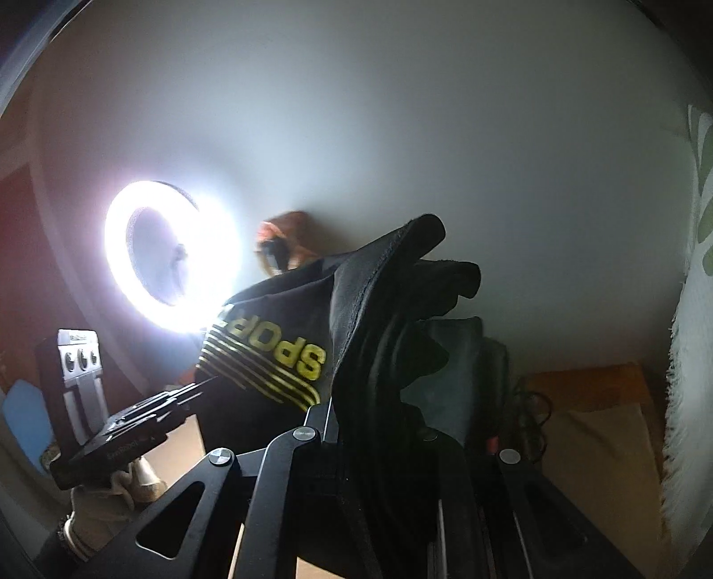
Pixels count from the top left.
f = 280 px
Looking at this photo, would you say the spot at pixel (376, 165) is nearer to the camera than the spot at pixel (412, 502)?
nope
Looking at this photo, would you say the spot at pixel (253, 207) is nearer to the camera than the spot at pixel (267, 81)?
nope
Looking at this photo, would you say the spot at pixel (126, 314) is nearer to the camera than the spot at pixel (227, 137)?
nope
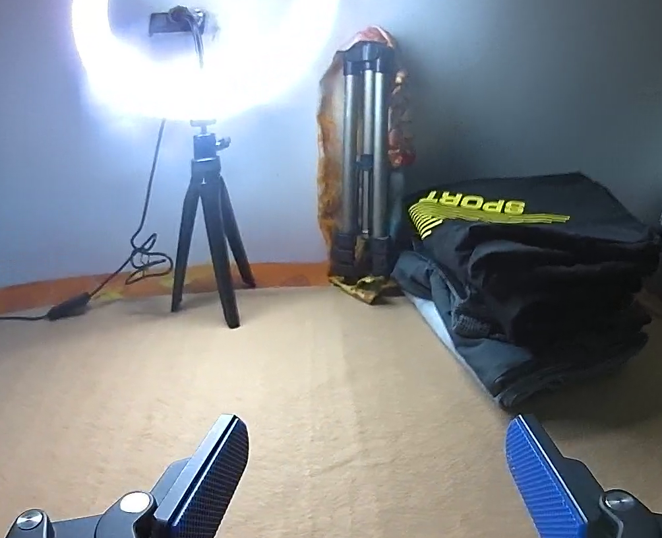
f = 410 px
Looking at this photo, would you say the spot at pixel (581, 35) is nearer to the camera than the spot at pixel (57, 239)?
yep
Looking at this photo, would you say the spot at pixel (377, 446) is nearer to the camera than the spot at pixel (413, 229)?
yep
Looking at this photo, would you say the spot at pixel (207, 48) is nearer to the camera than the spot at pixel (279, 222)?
yep
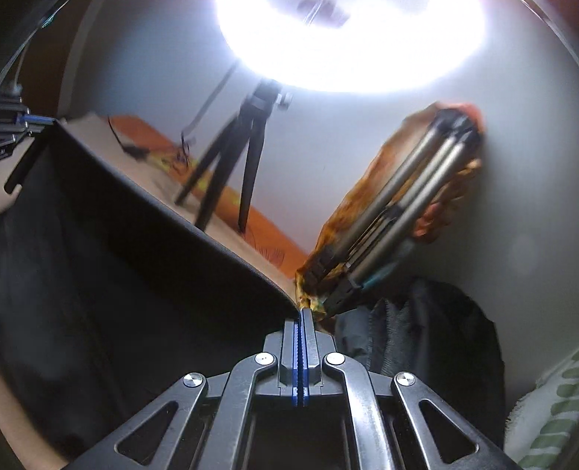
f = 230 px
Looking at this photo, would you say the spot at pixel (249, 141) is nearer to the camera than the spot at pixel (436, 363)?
nope
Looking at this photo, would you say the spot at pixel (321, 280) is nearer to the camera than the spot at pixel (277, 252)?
yep
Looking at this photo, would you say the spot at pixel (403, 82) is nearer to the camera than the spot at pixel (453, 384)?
nope
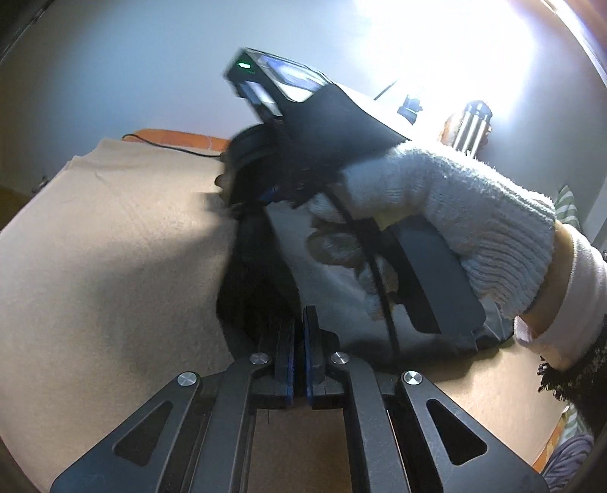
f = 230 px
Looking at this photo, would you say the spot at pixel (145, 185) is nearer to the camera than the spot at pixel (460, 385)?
nope
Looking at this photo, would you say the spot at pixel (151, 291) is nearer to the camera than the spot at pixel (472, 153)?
yep
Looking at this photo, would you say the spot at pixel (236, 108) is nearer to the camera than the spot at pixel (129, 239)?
nope
